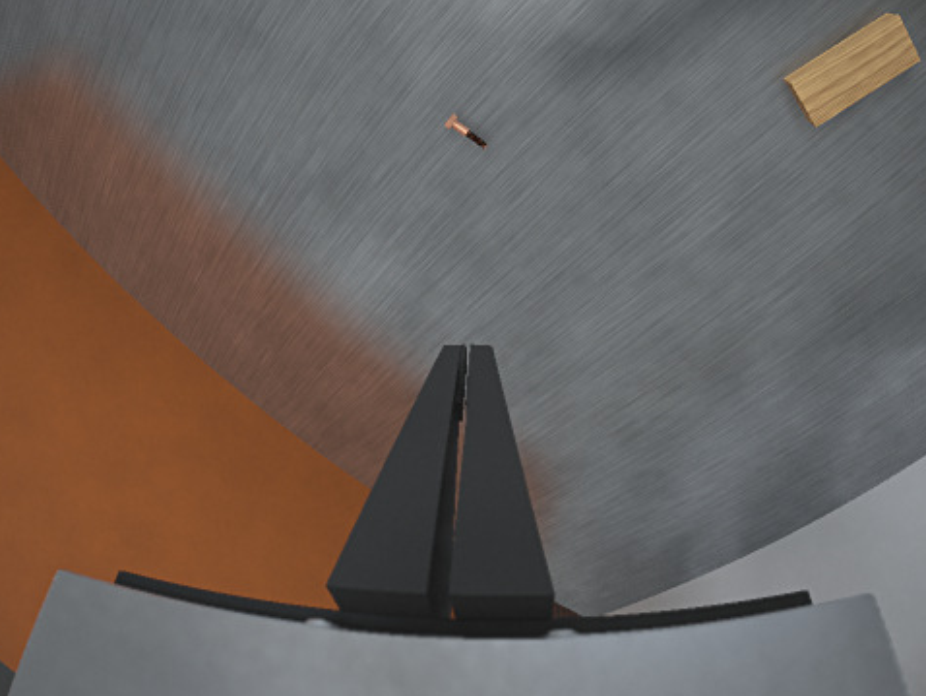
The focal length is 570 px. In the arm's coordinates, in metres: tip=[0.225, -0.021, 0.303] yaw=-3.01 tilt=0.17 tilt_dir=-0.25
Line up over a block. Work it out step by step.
Block: at (853, 68)
Where the gripper would land: (557, 115)
Gap right in the image ≈ 0.182 m
Gap up in the image ≈ 0.054 m
Image right, in the arm's axes = (cos(yaw), sin(yaw)) = (cos(-3.01), sin(-3.01)) = (-0.991, -0.131)
Image up, in the arm's axes = (-sin(yaw), cos(yaw)) = (0.131, -0.991)
Move = gap right × image right + gap up × image up = 0.182 × (-0.991, -0.131) + 0.054 × (0.131, -0.991) = (-0.173, -0.077) m
Goal = tip + move = (0.225, -0.021) + (-0.173, -0.077) = (0.052, -0.098) m
Length of the move = √((-0.173)² + (-0.077)²) = 0.189 m
Lined up before moving (within 0.02 m)? 0.189 ≥ 0.02, so no
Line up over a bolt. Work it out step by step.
Bolt: at (463, 130)
Where the gripper would land: (557, 115)
Gap right in the image ≈ -0.060 m
Gap up in the image ≈ -0.010 m
Image right, in the arm's axes = (cos(yaw), sin(yaw)) = (cos(-3.01), sin(-3.01)) = (-0.991, -0.131)
Image up, in the arm's axes = (-sin(yaw), cos(yaw)) = (0.131, -0.991)
Move = gap right × image right + gap up × image up = -0.060 × (-0.991, -0.131) + (-0.010) × (0.131, -0.991) = (0.058, 0.018) m
Goal = tip + move = (0.225, -0.021) + (0.058, 0.018) = (0.283, -0.003) m
Length of the move = √(0.058² + 0.018²) = 0.061 m
Lined up before moving (within 0.02 m)? 0.061 ≥ 0.02, so no
